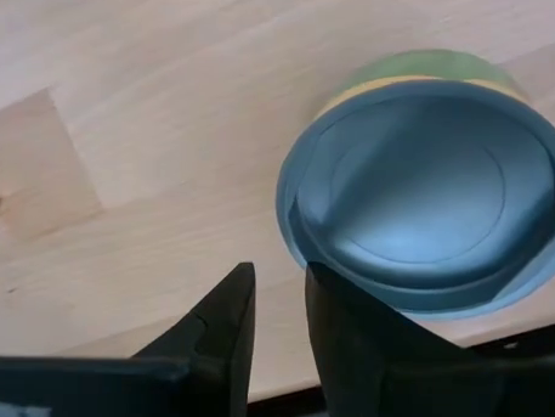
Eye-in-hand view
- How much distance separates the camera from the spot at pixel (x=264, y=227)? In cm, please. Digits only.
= 13.8
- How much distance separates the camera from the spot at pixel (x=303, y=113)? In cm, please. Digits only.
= 12.8
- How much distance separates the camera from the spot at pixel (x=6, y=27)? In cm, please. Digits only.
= 11.8
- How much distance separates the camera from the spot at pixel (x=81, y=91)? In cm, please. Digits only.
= 12.4
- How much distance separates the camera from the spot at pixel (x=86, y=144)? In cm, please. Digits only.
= 12.9
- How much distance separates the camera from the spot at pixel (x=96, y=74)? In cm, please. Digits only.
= 12.3
